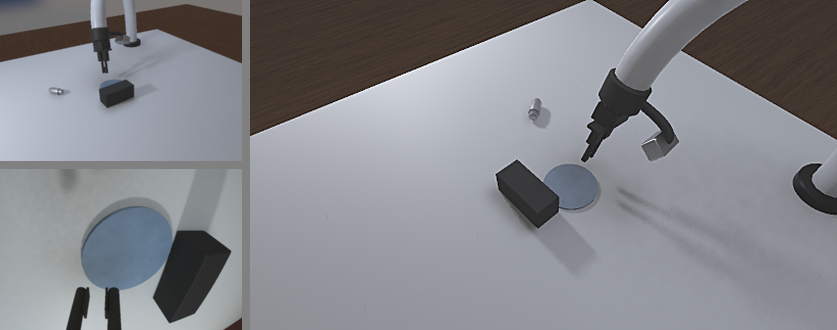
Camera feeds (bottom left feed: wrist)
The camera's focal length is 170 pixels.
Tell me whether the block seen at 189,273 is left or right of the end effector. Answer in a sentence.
In the photo, the block seen at 189,273 is found to the right of the gripper.
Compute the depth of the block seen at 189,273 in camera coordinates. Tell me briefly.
The depth of the block seen at 189,273 is 148 mm.
